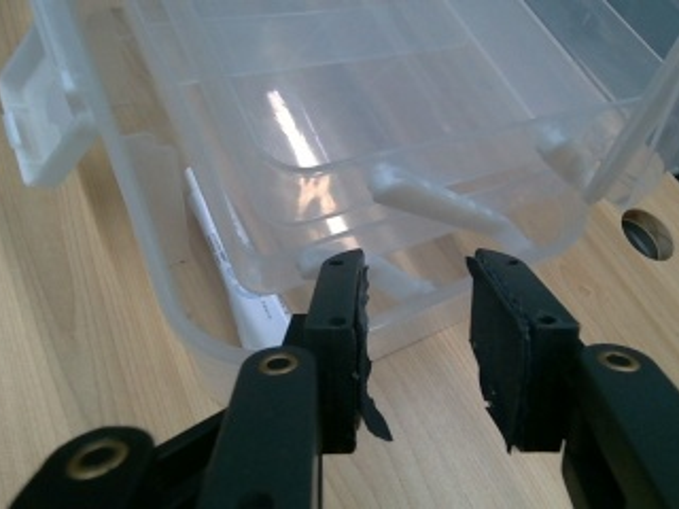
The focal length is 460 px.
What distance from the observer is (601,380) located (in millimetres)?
64

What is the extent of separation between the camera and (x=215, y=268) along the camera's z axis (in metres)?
0.263

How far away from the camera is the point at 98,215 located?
10.47 inches

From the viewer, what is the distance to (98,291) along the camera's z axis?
24.6 cm

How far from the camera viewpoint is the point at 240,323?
0.788 ft

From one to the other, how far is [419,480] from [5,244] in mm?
241

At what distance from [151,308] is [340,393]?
192mm

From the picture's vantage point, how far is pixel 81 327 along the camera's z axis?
0.236 m

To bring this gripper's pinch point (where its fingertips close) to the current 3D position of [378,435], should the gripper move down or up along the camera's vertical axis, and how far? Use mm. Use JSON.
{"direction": "down", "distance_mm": 85}

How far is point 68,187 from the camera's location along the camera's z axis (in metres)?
0.271

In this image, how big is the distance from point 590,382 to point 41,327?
0.245 m

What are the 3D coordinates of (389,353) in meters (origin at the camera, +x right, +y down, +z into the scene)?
(0.029, 0.055, 0.257)

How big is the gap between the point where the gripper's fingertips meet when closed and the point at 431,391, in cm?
16.1

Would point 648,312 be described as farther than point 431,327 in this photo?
Yes

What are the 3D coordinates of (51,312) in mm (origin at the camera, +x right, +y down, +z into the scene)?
(-139, 28, 236)

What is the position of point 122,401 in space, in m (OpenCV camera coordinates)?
(-0.100, 0.068, 0.223)

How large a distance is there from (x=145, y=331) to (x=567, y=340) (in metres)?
0.215

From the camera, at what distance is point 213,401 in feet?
0.757

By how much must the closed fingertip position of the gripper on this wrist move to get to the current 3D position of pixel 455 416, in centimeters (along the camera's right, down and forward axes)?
(4.5, 8.2, 13.7)

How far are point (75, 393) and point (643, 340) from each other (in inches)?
13.37

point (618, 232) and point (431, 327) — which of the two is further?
point (618, 232)

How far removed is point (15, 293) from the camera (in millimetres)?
238

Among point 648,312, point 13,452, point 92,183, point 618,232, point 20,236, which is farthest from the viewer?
point 618,232

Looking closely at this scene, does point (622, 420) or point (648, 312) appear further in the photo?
point (648, 312)

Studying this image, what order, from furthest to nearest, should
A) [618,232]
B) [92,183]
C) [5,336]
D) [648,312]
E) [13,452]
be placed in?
[618,232], [648,312], [92,183], [5,336], [13,452]

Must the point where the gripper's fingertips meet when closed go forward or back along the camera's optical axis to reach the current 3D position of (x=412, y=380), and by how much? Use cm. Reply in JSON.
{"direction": "forward", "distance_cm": 14.2}

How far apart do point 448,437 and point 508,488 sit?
0.040 meters
